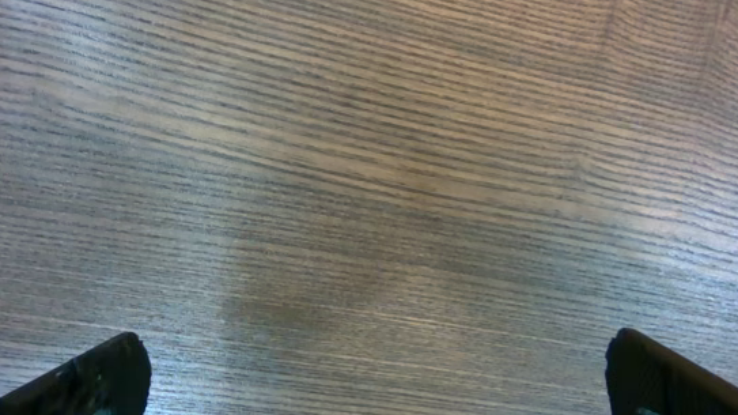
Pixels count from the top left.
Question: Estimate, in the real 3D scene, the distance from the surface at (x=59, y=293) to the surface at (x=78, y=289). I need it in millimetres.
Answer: Around 6 mm.

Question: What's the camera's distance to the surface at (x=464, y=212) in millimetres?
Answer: Around 140 mm.

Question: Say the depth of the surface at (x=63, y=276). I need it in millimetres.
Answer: Around 133 mm.

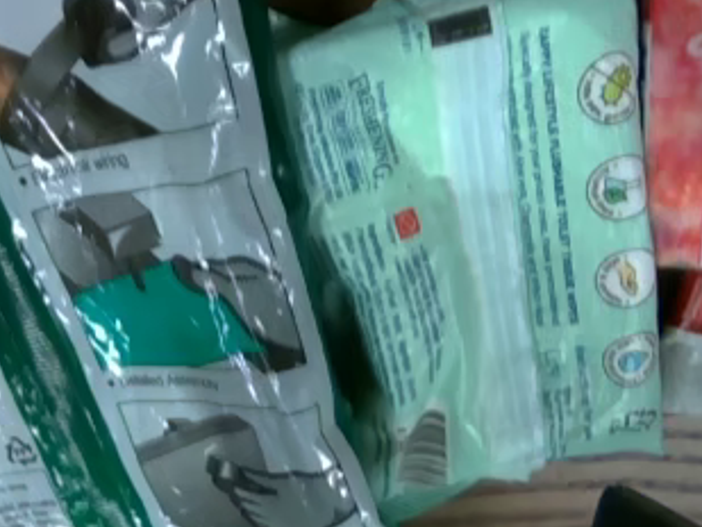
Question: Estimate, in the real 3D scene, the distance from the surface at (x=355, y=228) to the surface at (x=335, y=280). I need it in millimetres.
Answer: Around 12 mm.

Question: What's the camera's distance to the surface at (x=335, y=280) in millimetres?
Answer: Around 144 mm.

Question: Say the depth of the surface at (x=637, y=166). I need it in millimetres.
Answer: Around 144 mm.

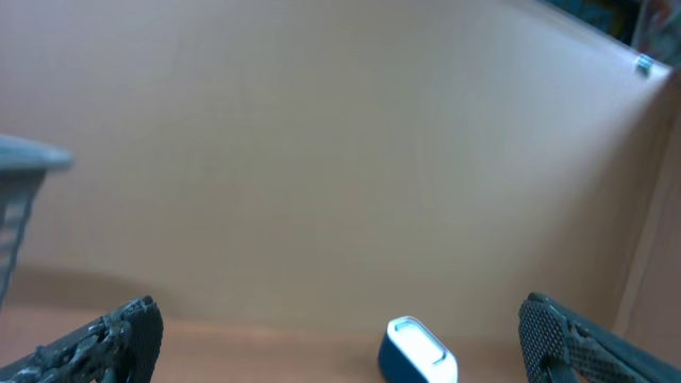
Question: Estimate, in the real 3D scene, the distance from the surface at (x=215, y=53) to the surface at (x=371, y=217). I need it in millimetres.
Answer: Around 402 mm.

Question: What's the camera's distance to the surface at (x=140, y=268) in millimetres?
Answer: Around 579 mm.

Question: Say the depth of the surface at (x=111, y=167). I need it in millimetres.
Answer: Around 543 mm.

